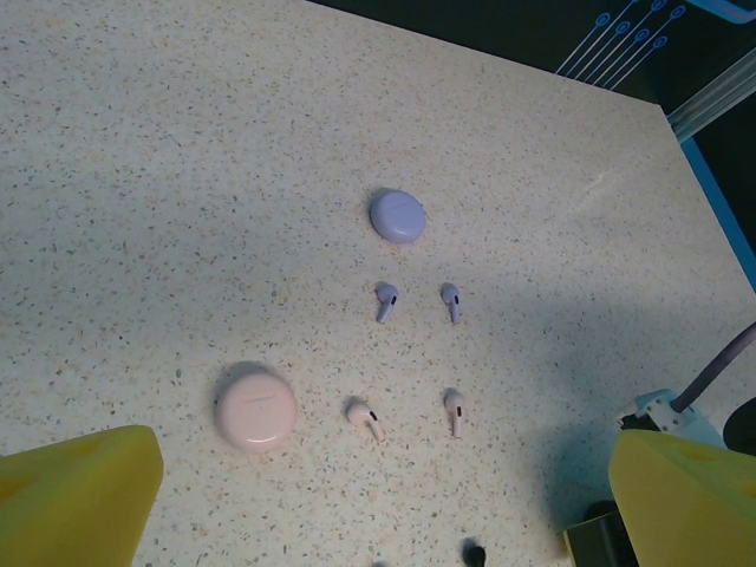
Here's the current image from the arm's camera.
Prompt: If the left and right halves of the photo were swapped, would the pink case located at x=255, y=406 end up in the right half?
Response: yes

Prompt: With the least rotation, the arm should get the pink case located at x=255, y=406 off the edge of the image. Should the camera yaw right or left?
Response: right

